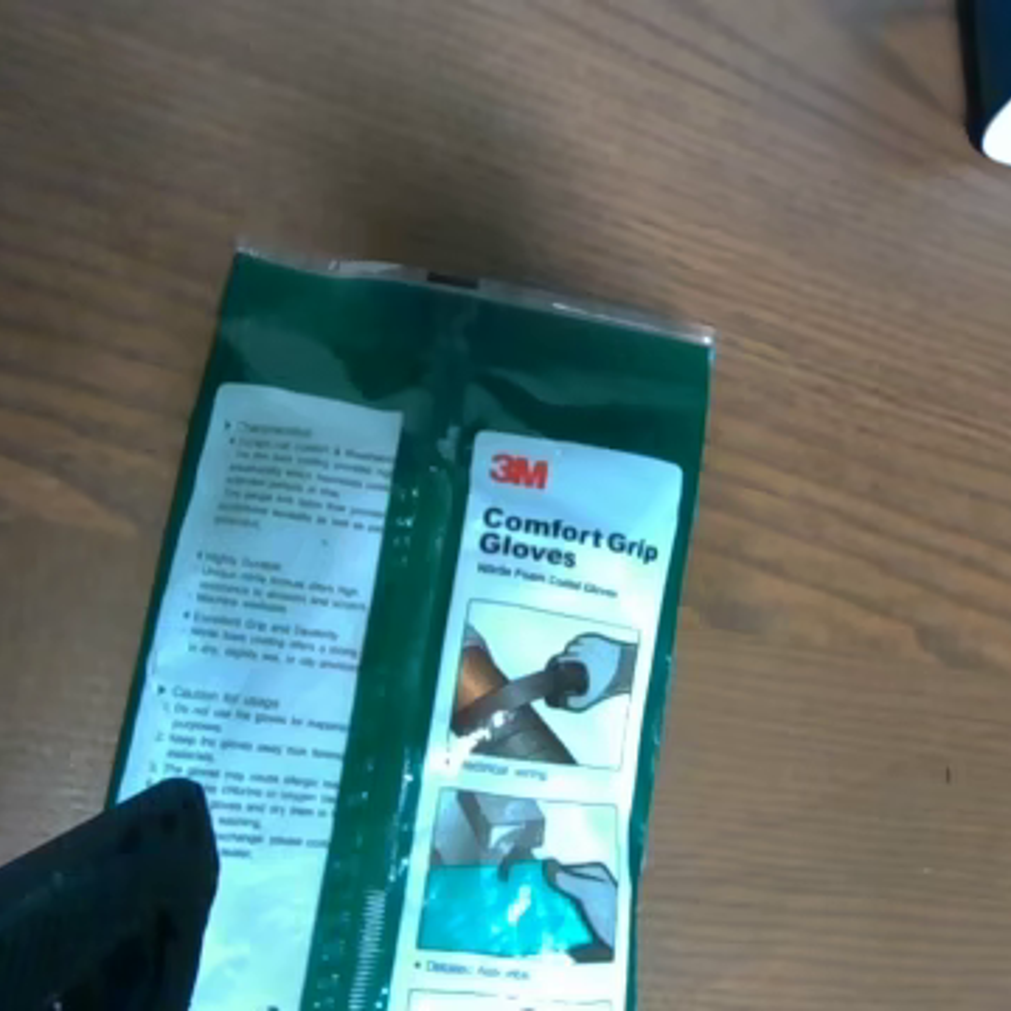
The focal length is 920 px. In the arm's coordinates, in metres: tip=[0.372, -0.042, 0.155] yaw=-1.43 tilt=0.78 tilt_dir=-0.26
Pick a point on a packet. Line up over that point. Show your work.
Packet: at (405, 669)
Where the gripper would land: (398, 774)
Offset right in the picture ≈ 0.001 m
Offset up in the picture ≈ 0.025 m
Picture right, in the arm's axes = (cos(yaw), sin(yaw)) = (cos(-1.43), sin(-1.43)) = (0.140, -0.990)
Picture up, in the arm's axes = (-sin(yaw), cos(yaw)) = (0.990, 0.140)
Move = offset right × picture right + offset up × picture up = 0.001 × (0.140, -0.990) + 0.025 × (0.990, 0.140) = (0.025, 0.003) m
Goal = tip + move = (0.372, -0.042) + (0.025, 0.003) = (0.397, -0.039) m
Length of the move = √(0.025² + 0.003²) = 0.025 m
Already lined up (within 0.02 m)? 0.025 ≥ 0.02, so no
